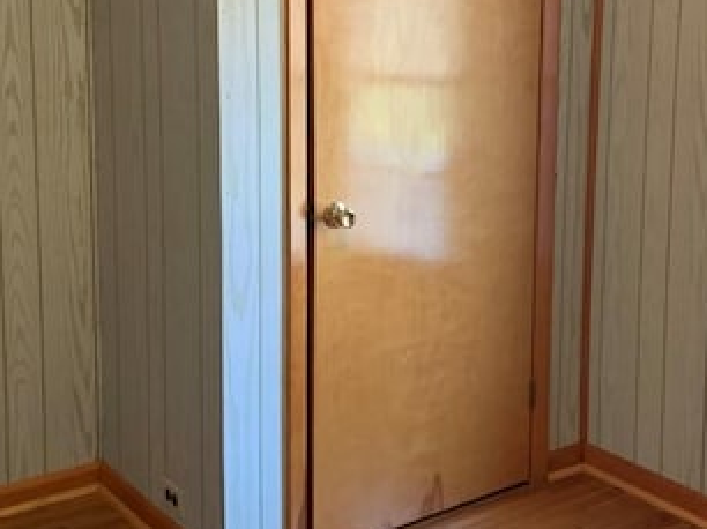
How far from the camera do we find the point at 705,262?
3051mm

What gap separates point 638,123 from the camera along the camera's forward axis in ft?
10.4

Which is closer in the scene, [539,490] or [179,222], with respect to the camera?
[179,222]

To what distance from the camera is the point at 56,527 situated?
3.30 metres

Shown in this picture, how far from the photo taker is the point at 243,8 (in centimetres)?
264

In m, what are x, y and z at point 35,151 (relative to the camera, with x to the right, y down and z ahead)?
(-0.85, -0.31, 3.24)

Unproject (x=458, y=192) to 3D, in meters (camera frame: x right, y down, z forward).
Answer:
(0.28, -0.19, 3.11)

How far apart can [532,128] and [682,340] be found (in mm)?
725

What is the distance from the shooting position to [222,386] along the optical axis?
2.84 m

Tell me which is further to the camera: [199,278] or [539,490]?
[539,490]

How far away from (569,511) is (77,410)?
1.43m

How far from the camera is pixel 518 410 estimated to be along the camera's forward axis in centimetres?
338

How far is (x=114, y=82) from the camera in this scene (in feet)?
10.3

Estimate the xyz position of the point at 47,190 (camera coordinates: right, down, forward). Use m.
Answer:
(-0.83, -0.21, 3.28)

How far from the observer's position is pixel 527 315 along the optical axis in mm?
3340

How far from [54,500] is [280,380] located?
92 cm

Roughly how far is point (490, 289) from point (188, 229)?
88 cm

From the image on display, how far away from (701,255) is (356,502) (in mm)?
1126

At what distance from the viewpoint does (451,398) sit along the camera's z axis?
10.6 feet

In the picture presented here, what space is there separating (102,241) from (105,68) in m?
0.49

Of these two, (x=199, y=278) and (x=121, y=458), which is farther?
(x=121, y=458)
